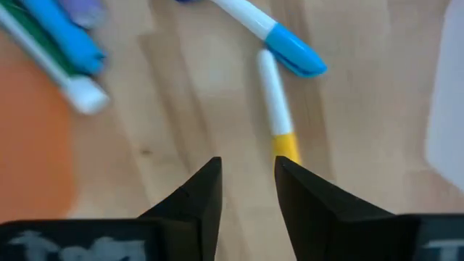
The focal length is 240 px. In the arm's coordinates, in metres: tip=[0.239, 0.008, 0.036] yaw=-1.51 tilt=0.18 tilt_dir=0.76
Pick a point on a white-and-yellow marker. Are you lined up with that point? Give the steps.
White-and-yellow marker: pixel (276, 109)
Going straight down, the gripper lands at: (254, 141)
Gap right in the picture: about 0.013 m
Gap up in the picture: about 0.022 m
Picture right, in the arm's axes = (cos(yaw), sin(yaw)) = (cos(-1.51), sin(-1.51)) = (0.061, -0.998)
Picture up, in the arm's axes = (-sin(yaw), cos(yaw)) = (0.998, 0.061)
Move = gap right * picture right + gap up * picture up = 0.013 * (0.061, -0.998) + 0.022 * (0.998, 0.061) = (0.023, -0.012) m
New position = tip + move = (0.239, 0.008) + (0.023, -0.012) = (0.262, -0.004) m
Distance to move = sqrt(0.023^2 + (-0.012)^2) = 0.026 m
Lined up (within 0.02 m)? 0.026 >= 0.02, so no
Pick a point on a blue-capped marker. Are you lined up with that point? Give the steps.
Blue-capped marker: pixel (279, 40)
Going straight down, the gripper lands at: (254, 141)
Gap right in the picture: about 0.013 m
Gap up in the picture: about 0.061 m
Picture right, in the arm's axes = (cos(yaw), sin(yaw)) = (cos(-1.51), sin(-1.51)) = (0.061, -0.998)
Picture up, in the arm's axes = (-sin(yaw), cos(yaw)) = (0.998, 0.061)
Move = gap right * picture right + gap up * picture up = 0.013 * (0.061, -0.998) + 0.061 * (0.998, 0.061) = (0.062, -0.009) m
New position = tip + move = (0.239, 0.008) + (0.062, -0.009) = (0.301, -0.001) m
Distance to move = sqrt(0.062^2 + (-0.009)^2) = 0.063 m
Lined up (within 0.02 m)? 0.063 >= 0.02, so no
